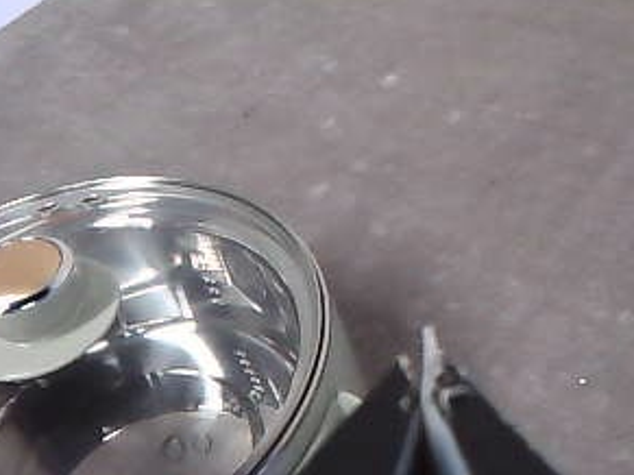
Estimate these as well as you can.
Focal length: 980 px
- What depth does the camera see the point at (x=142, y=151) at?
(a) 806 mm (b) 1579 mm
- (a)
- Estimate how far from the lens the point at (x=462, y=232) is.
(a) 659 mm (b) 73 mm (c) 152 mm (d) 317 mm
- (a)
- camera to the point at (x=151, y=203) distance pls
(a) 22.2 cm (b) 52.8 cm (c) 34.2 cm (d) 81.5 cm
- (b)
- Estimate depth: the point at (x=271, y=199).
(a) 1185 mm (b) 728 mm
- (b)
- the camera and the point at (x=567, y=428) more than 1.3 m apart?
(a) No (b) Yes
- (a)
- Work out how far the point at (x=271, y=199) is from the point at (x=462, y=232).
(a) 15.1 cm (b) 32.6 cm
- (a)
